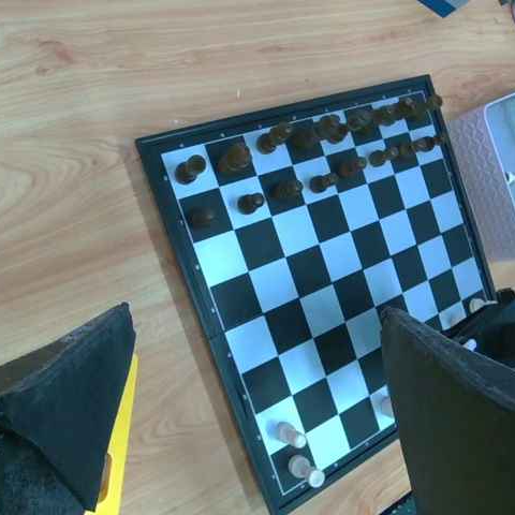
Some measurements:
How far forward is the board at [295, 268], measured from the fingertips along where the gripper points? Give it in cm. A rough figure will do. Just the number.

16

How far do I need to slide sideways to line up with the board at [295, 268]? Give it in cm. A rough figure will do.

3 to the right

